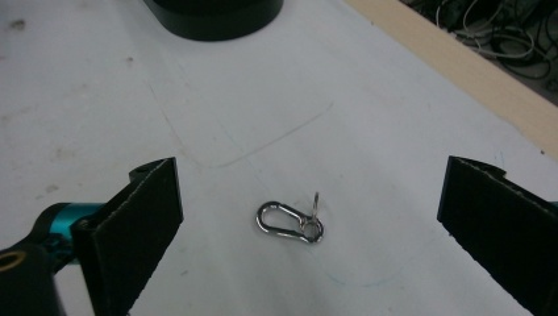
far object the spot at pixel <220, 69> vs the clip seen at <290, 221>	The spot at pixel <220, 69>.
the spot at pixel <395, 299> distance from viewpoint	175 mm.
the spot at pixel <438, 49> z distance from camera	314 mm.
far object the spot at pixel <245, 169> vs the spot at pixel <462, 220>	The spot at pixel <245, 169>.
estimated depth of the spot at pixel <237, 146>	234 mm.
camera range to the spot at pixel <382, 65>	281 mm.
the spot at pixel <382, 65> / the clip seen at <290, 221> distance	184 mm.
